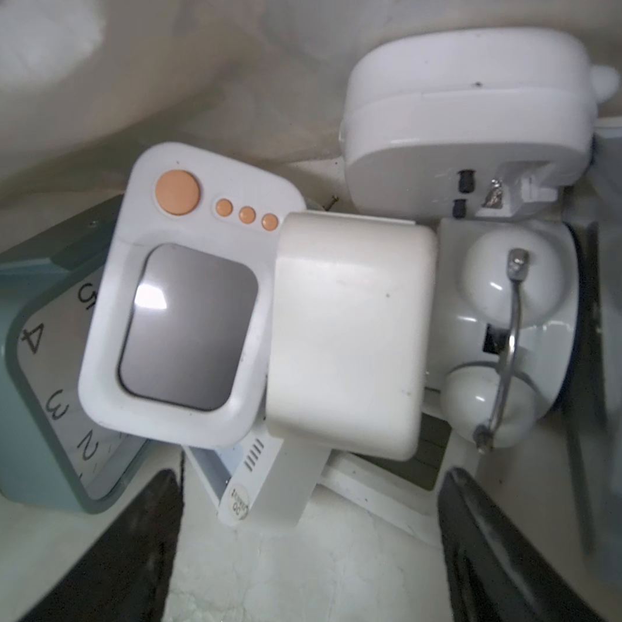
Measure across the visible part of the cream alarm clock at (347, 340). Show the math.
True span ≈ 6.3 cm
Endpoints: (337, 448), (360, 219)
Apparent span = √((360 − 337)² + (448 − 219)²) = 230 px
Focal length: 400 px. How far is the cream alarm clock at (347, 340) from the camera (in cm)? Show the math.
Depth = focal length × true span ÷ apparent span = 400 × 6.3 ÷ 230 = 11.0 cm
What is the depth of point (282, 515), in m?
0.159
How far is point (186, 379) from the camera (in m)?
0.144
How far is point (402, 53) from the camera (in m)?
0.120
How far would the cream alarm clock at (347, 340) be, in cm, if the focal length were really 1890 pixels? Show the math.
Depth = focal length × true span ÷ apparent span = 1890 × 6.3 ÷ 230 = 51.8 cm
